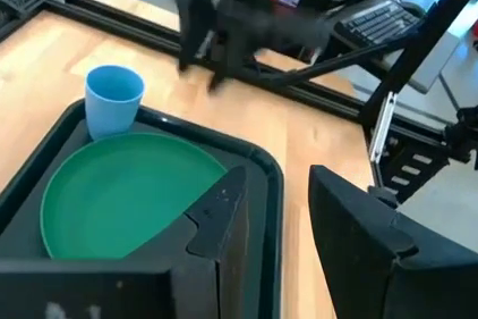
In the wrist camera's frame, what's the left/right, up/down and forward/back translation from the large round green plate at pixel [127, 183] to the light-blue cup at pixel [114, 84]? (Unit: inches)

0.9 in left, then 5.5 in up, then 0.7 in forward

Is the light-blue cup less broad than 7 in?

Yes

